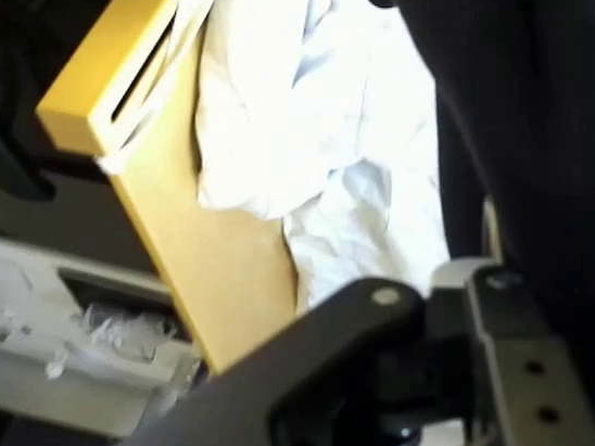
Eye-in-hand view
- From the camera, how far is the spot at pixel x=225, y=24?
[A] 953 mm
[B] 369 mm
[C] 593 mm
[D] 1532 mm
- A
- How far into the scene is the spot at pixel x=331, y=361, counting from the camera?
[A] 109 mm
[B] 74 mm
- A
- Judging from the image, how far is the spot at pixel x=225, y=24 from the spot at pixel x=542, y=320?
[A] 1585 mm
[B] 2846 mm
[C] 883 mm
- C
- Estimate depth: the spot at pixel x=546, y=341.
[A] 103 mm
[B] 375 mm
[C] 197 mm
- A
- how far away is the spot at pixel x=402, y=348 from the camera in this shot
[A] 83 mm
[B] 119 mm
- B
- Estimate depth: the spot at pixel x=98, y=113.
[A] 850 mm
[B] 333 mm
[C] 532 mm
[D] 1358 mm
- A
